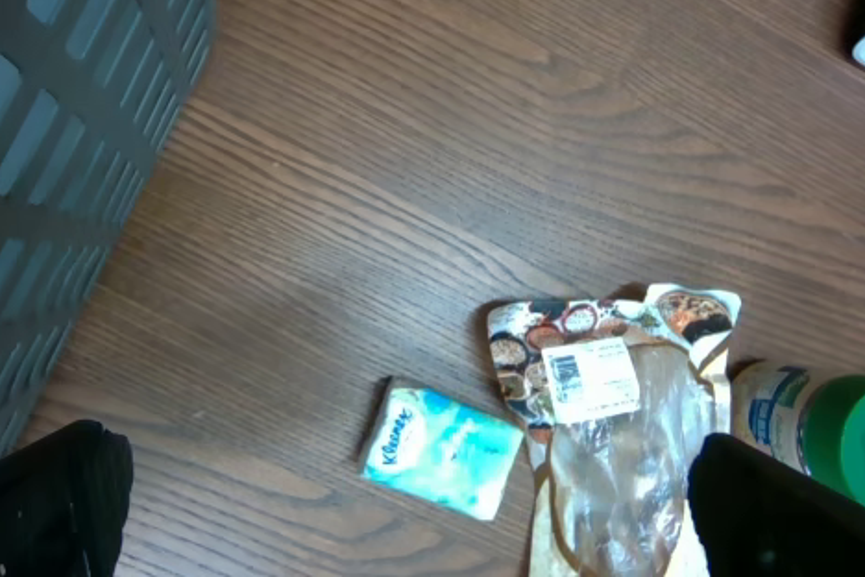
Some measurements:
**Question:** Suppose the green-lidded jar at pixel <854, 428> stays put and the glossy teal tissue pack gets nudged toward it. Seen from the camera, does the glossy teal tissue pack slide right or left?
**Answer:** right

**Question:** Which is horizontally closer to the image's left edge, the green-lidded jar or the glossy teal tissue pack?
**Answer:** the glossy teal tissue pack

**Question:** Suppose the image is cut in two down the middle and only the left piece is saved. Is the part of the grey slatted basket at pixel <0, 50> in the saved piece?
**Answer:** yes

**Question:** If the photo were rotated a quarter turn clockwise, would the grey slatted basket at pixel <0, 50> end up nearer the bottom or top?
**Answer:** top

